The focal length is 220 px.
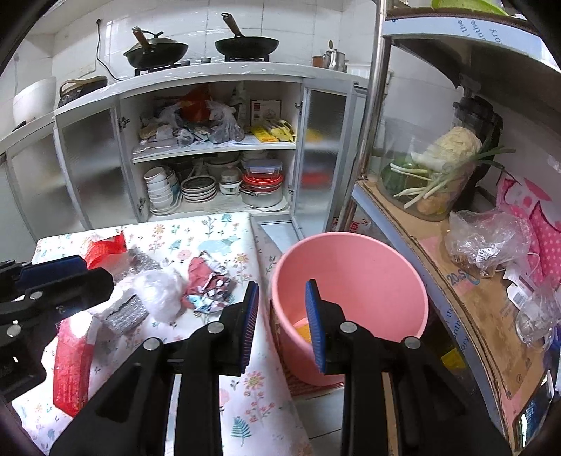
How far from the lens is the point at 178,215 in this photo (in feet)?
3.417

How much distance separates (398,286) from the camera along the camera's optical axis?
313 mm

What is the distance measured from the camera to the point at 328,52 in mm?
817

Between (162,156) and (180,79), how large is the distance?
36.6 centimetres

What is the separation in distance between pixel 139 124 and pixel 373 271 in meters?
1.149

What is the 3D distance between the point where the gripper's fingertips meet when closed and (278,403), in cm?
12.8

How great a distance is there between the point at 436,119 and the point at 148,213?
136.3 cm

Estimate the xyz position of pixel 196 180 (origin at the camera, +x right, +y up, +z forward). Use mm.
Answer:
(-502, 293, 1173)

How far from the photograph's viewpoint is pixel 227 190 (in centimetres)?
116.3

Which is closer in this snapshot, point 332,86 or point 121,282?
point 121,282

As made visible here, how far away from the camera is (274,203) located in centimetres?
112.4

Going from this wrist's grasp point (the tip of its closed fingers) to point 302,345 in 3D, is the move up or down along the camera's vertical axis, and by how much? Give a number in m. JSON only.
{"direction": "down", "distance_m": 0.083}

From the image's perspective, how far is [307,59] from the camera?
1033 millimetres

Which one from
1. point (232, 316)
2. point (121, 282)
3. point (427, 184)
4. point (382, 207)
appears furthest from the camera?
point (382, 207)

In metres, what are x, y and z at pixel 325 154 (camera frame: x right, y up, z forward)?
(0.138, 0.243, 0.654)

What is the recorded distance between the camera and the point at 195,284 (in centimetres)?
22.4

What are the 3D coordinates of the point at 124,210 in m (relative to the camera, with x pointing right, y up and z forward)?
(-0.721, 0.093, 0.797)

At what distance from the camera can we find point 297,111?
830mm

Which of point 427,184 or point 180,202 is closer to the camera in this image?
point 427,184

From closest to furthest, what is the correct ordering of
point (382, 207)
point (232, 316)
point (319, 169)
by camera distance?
point (232, 316), point (382, 207), point (319, 169)

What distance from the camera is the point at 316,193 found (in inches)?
30.18

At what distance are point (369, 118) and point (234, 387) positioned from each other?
51.1 cm

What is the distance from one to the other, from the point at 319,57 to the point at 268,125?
1.723 ft

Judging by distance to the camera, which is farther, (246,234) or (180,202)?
(180,202)

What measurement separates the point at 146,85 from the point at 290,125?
657 millimetres

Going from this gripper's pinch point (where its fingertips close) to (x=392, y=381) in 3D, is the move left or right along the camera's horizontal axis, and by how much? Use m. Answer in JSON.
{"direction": "right", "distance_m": 0.041}

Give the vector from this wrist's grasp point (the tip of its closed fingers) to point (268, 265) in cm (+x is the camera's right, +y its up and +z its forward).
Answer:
(-2.8, -3.1, 28.9)
